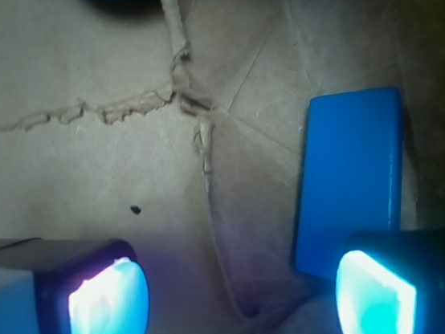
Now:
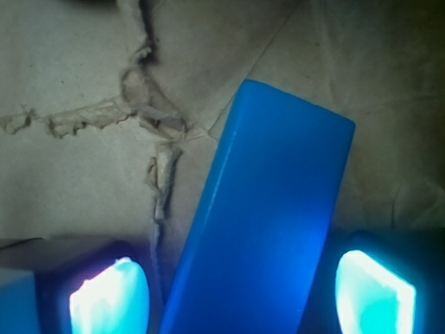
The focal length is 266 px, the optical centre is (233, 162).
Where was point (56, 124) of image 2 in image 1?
[107, 112]
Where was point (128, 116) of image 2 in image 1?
[166, 103]
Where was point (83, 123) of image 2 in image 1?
[130, 110]
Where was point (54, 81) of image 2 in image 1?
[100, 79]
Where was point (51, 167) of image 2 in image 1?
[104, 148]
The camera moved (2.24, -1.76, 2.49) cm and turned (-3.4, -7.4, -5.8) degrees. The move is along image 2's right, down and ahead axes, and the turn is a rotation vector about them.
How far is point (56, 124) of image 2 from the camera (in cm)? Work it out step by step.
Match in image 1: (107, 112)
Lens distortion: too large to triangulate
Depth by eye ≈ 8.2 cm
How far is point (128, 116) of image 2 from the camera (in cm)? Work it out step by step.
Match in image 1: (166, 103)
Lens distortion: small
With the camera's turn undone = (166, 103) rotated by (3.4, 7.4, 5.8) degrees = (208, 83)
Parallax in x = 208 - 128 = 80 px
Pixels from centre = 208 - 233 = -25 px
Depth = (focal length * move right - pixels from centre * move ahead) / parallax = (266 * 2.24 - (-25) * 2.49) / 80 = (595.84 - (-62.25)) / 80 = 658.09 / 80 = 8.2 cm
